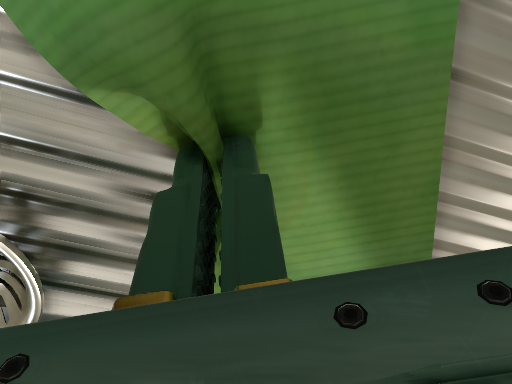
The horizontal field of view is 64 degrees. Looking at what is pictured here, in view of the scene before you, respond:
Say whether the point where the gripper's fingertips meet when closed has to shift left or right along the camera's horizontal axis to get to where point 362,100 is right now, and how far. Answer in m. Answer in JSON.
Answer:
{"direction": "right", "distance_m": 0.050}

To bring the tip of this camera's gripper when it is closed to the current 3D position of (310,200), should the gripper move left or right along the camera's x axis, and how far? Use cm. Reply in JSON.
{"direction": "right", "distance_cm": 3.5}

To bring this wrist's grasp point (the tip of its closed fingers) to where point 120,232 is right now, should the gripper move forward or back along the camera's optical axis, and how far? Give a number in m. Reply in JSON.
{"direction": "forward", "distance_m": 0.022}

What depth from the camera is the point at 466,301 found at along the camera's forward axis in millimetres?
58

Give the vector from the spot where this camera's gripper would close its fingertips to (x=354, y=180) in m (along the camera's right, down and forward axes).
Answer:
(0.052, 0.006, 0.008)

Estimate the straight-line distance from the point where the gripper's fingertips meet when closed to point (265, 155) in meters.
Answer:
0.017

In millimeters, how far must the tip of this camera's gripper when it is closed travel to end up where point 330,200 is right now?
47

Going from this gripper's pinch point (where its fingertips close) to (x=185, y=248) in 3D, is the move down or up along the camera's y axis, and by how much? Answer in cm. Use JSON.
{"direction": "down", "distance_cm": 2.4}

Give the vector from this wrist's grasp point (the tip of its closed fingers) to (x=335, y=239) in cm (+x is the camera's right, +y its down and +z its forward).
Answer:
(4.7, 3.1, 2.4)

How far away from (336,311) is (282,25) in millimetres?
96

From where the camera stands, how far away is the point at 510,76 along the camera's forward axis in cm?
14.3

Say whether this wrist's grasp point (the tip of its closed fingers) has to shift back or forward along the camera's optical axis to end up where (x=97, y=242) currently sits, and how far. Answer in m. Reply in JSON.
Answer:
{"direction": "forward", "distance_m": 0.022}

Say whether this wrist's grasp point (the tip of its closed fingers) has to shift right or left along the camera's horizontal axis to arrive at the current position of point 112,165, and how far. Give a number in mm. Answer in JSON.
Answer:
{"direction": "left", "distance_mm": 41}

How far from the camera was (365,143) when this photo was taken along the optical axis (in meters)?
0.151

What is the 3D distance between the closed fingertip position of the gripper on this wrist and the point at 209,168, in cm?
1.1

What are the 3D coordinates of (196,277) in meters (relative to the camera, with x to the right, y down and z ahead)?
(-0.013, 0.019, 0.093)

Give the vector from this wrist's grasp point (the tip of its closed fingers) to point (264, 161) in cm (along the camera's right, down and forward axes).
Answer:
(1.6, -0.1, 0.2)

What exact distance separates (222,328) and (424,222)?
0.136 metres

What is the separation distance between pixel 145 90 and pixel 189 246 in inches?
1.85

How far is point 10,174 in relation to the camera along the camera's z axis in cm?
15.4
